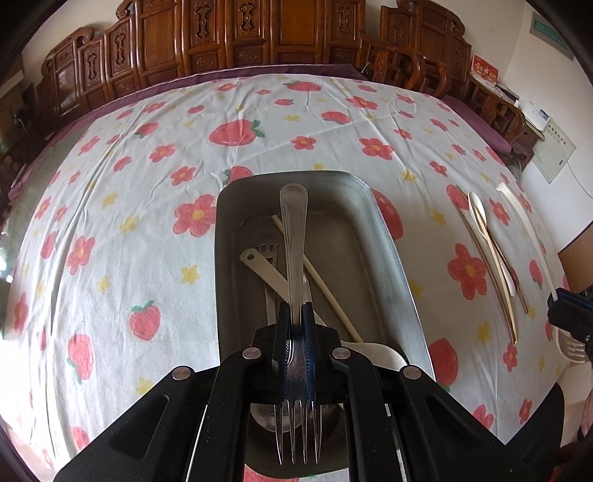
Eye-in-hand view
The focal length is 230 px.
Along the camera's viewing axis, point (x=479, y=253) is 0.219 metres out.
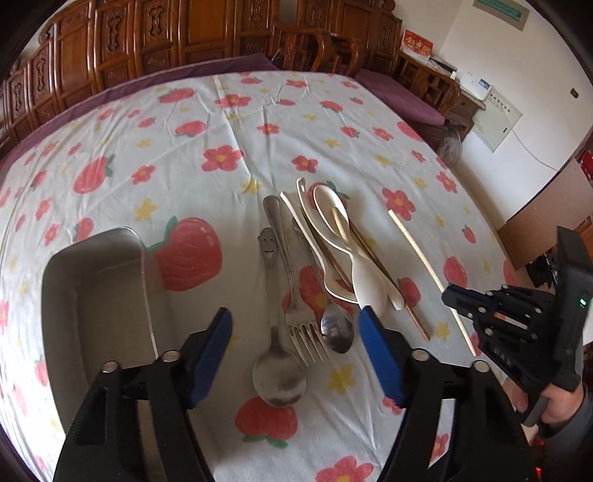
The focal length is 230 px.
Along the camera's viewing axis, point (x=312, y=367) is 0.174 metres out.
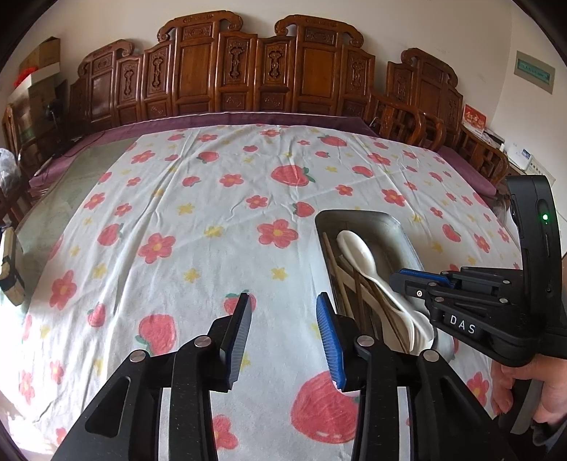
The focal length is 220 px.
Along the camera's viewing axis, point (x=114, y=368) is 0.150 metres out.
